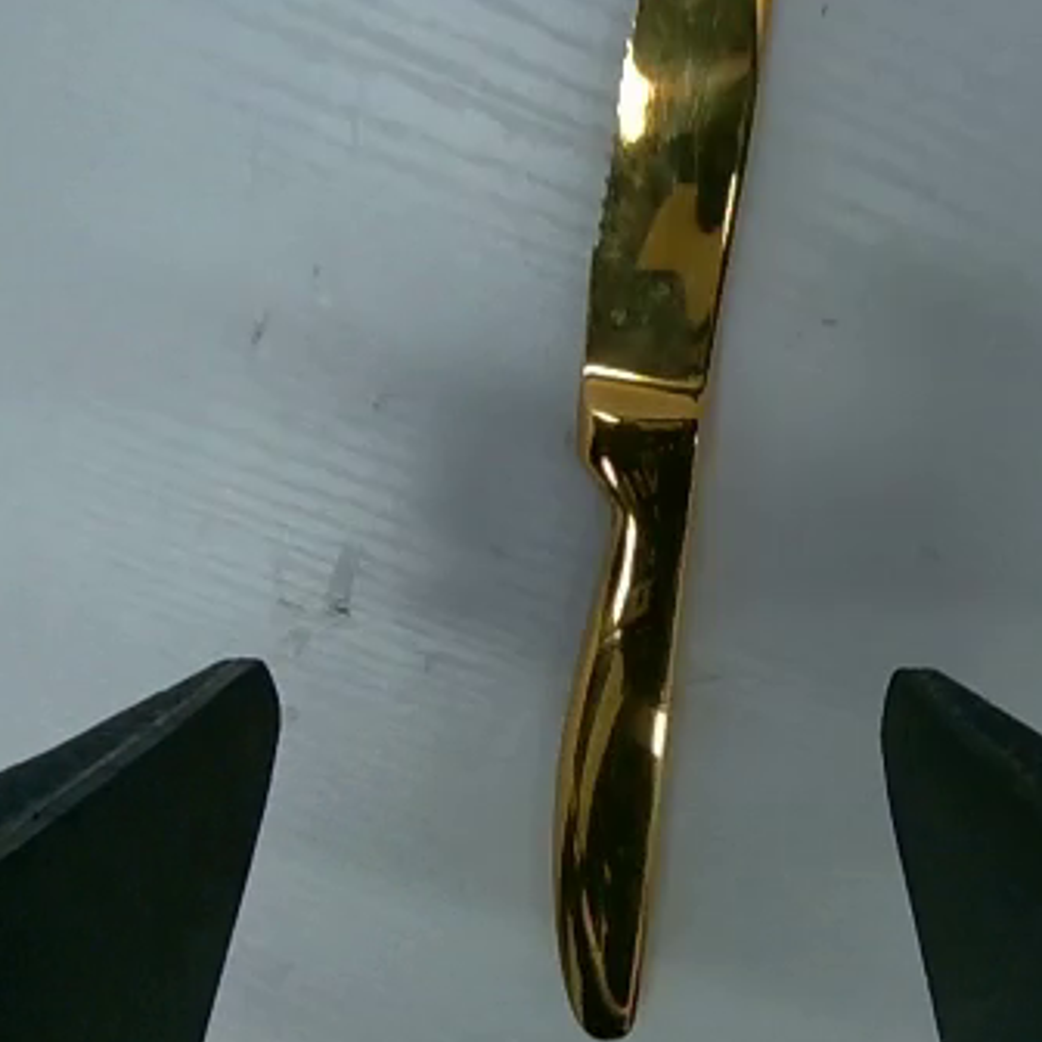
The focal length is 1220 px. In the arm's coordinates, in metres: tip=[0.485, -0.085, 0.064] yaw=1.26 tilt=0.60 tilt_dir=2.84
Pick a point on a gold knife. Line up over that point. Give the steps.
Gold knife: at (643, 500)
Spot straight below the gripper: (590, 586)
Gap right in the image ≈ 0.008 m
Gap up in the image ≈ 0.014 m
Image right, in the arm's axes = (cos(yaw), sin(yaw)) = (cos(1.26), sin(1.26)) = (0.306, 0.952)
Image up, in the arm's axes = (-sin(yaw), cos(yaw)) = (-0.952, 0.306)
Move = gap right * image right + gap up * image up = 0.008 * (0.306, 0.952) + 0.014 * (-0.952, 0.306) = (-0.011, 0.012) m
Goal = tip + move = (0.485, -0.085) + (-0.011, 0.012) = (0.474, -0.073) m
Length of the move = sqrt((-0.011)^2 + 0.012^2) = 0.016 m
Lined up before the move (within 0.02 m)? 0.016 < 0.02, so yes
